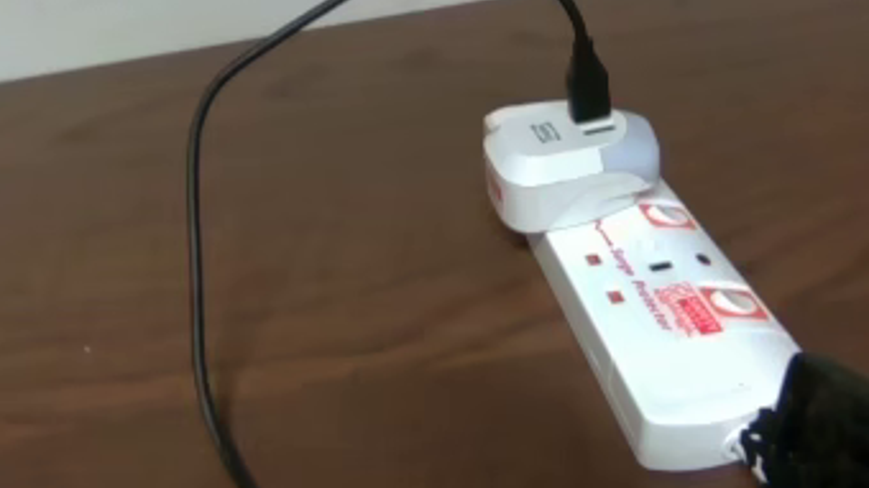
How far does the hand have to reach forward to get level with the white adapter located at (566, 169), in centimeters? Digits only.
22.5
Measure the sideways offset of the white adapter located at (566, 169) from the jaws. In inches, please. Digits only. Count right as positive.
3.6
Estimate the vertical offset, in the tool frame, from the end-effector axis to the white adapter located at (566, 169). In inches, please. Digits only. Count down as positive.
3.0
